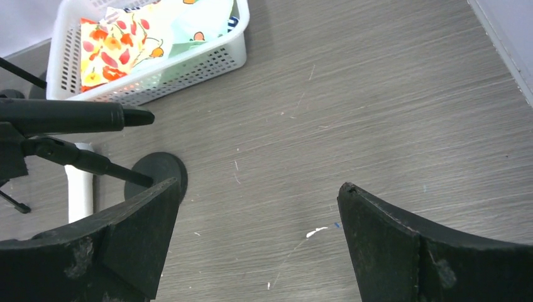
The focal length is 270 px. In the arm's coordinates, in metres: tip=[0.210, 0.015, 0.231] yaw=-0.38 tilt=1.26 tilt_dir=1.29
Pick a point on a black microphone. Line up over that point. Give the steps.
Black microphone: pixel (39, 116)
Going straight down, the gripper lands at: (311, 228)
Offset right in the image ≈ -0.213 m
Offset up in the image ≈ 0.084 m
Image right, in the arm's axes = (cos(yaw), sin(yaw)) = (cos(-0.38), sin(-0.38)) = (0.929, -0.371)
Image up, in the arm's axes = (-sin(yaw), cos(yaw)) = (0.371, 0.929)
Move = offset right · image right + offset up · image up = -0.213 · (0.929, -0.371) + 0.084 · (0.371, 0.929) = (-0.167, 0.157) m
New position = tip + move = (0.210, 0.015) + (-0.167, 0.157) = (0.043, 0.172) m
Length of the move = √((-0.167)² + 0.157²) = 0.229 m
Lined up to begin with (within 0.02 m)? 0.229 ≥ 0.02, so no
